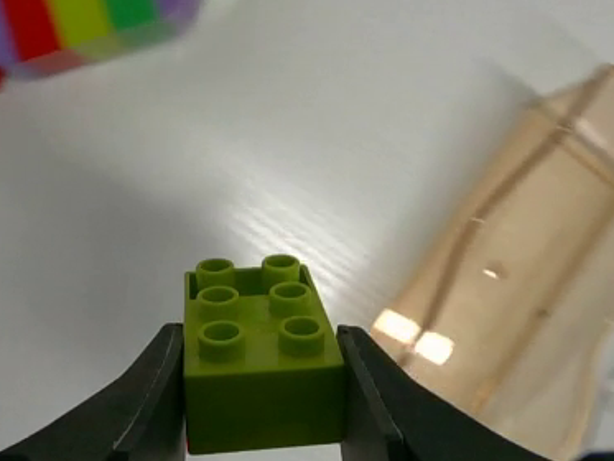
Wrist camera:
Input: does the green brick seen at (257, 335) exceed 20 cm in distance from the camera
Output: no
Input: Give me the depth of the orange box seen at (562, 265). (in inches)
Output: 12.8 in from the camera.
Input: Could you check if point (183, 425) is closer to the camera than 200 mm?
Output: yes
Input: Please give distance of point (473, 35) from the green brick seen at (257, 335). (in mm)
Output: About 234 mm.
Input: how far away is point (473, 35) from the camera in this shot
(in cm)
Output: Around 31.5 cm.
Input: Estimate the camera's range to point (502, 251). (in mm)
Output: Looks like 320 mm.
